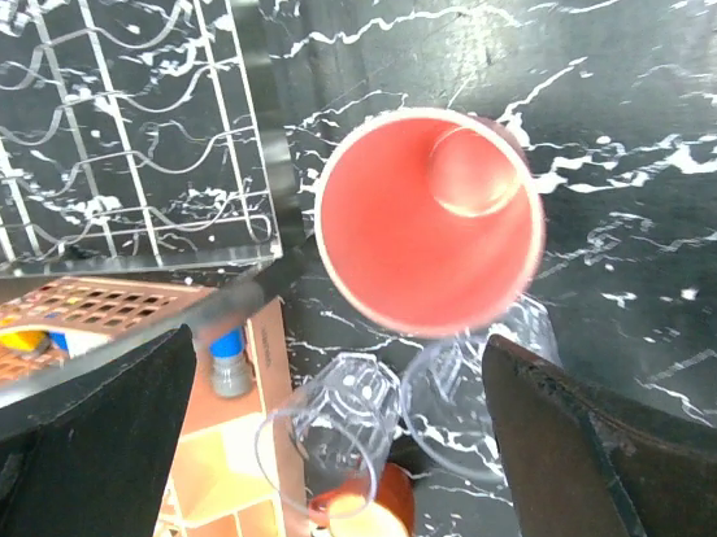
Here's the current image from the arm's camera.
the spot at (x=61, y=393) vs the spot at (x=16, y=523), which is further away Answer: the spot at (x=61, y=393)
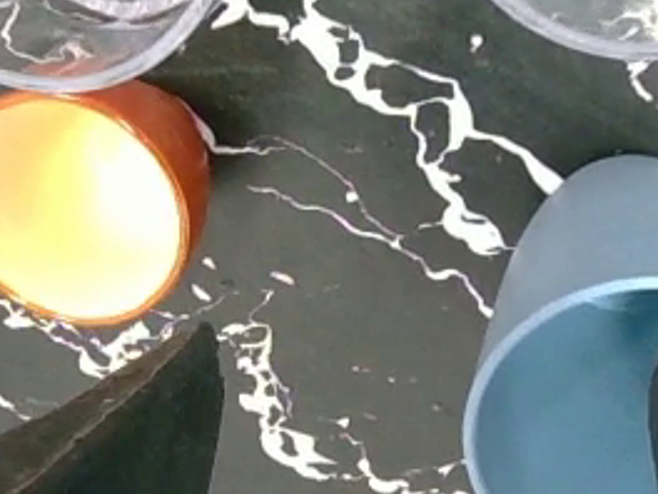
the spot at (x=76, y=198) vs the spot at (x=447, y=348), which is further away Answer: the spot at (x=447, y=348)
